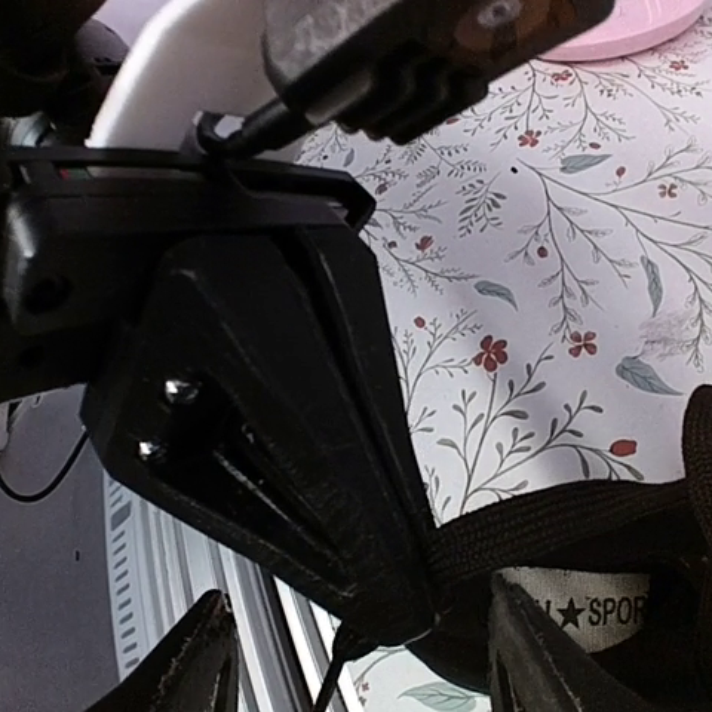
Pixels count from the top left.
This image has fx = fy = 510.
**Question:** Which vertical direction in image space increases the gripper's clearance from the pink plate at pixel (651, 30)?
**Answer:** down

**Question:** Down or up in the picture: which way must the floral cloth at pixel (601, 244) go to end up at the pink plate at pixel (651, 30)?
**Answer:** up

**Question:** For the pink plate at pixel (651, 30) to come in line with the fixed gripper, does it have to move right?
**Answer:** no

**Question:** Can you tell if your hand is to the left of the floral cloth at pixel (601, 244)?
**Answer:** yes

